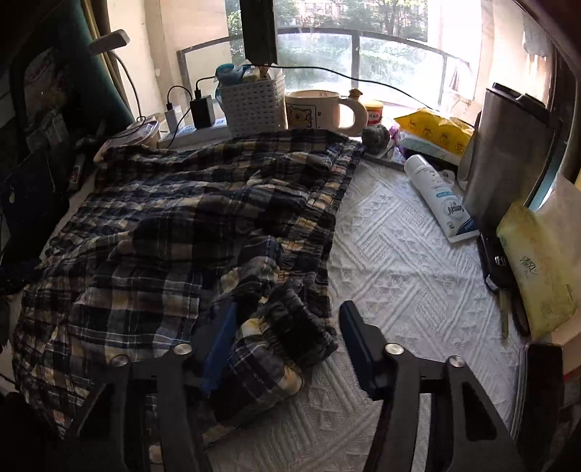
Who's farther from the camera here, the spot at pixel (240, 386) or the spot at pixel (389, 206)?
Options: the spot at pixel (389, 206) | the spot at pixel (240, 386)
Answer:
the spot at pixel (389, 206)
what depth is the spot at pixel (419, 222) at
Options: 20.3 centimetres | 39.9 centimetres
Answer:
20.3 centimetres
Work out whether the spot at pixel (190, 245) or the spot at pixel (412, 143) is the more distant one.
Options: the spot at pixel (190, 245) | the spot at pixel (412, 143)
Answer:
the spot at pixel (412, 143)
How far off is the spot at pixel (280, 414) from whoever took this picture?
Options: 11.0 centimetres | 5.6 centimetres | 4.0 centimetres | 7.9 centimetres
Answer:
11.0 centimetres
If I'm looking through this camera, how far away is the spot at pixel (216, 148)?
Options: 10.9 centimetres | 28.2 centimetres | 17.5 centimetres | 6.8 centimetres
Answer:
28.2 centimetres
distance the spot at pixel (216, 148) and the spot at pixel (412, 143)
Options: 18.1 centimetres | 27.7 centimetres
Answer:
27.7 centimetres
